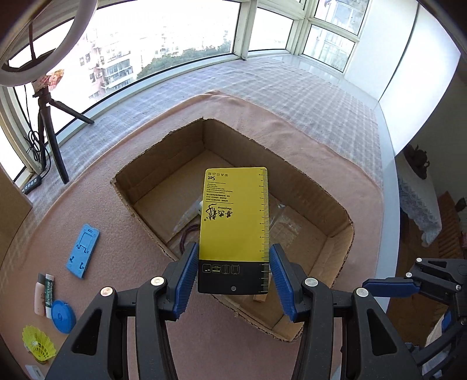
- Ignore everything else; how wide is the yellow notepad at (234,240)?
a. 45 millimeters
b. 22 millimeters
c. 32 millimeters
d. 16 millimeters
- a
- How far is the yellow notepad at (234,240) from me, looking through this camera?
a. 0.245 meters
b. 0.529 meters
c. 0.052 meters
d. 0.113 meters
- d
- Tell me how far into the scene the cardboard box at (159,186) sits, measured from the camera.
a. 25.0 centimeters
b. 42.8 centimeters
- a
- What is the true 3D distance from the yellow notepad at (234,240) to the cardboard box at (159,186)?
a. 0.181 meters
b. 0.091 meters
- a
